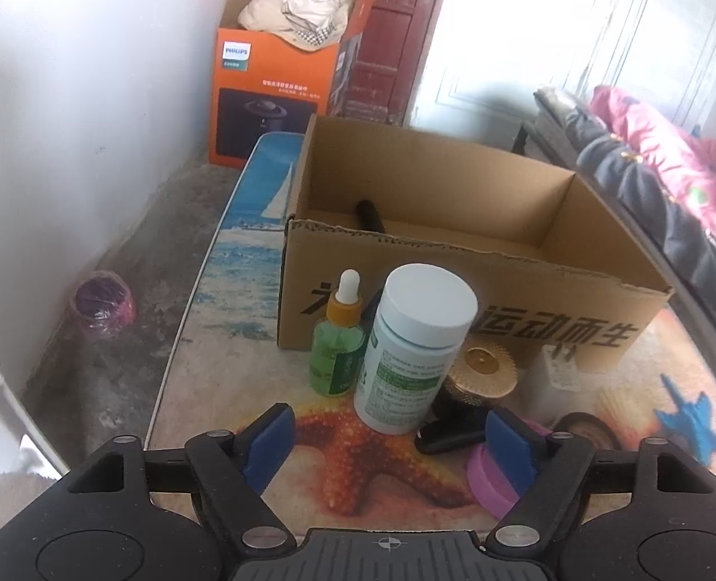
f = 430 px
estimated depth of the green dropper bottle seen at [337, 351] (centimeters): 25.0
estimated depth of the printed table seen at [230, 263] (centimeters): 36.3
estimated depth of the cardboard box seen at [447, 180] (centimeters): 43.1
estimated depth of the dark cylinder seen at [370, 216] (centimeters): 43.0
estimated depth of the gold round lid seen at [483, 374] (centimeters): 26.0
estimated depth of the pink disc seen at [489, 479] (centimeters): 22.3
